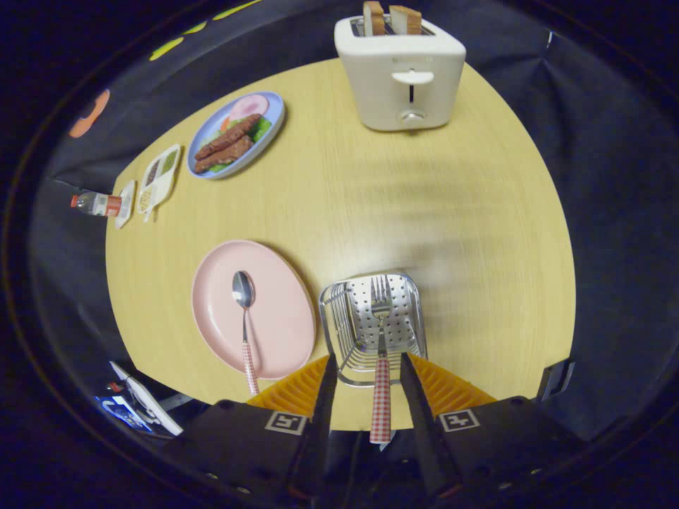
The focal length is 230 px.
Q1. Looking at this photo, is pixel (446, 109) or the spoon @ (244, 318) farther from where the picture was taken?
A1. spoon @ (244, 318)

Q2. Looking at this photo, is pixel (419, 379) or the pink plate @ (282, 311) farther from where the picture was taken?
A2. pink plate @ (282, 311)

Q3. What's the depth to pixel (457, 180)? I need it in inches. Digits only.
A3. 9.7

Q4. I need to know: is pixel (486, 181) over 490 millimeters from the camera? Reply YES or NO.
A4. NO

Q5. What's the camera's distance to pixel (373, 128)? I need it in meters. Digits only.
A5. 0.260

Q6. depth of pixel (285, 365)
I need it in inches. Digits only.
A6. 10.8

